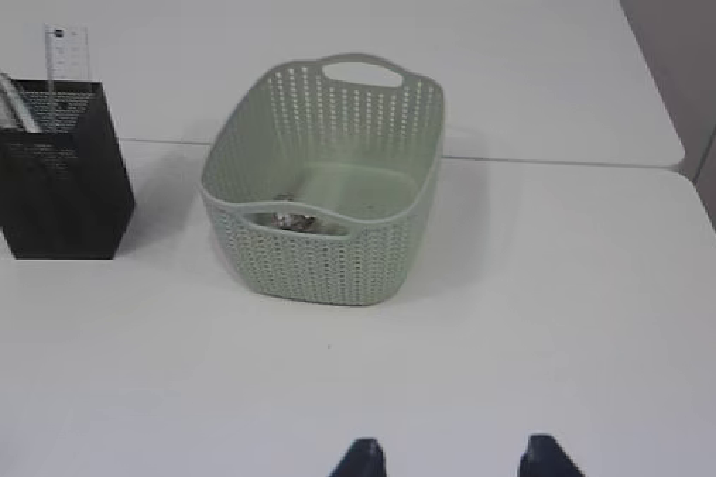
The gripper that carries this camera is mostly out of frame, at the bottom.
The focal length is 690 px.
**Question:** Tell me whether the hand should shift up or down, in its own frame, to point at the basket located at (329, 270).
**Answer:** Down

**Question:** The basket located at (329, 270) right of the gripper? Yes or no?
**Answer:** No

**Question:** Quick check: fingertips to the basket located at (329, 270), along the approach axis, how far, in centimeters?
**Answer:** 34.2cm

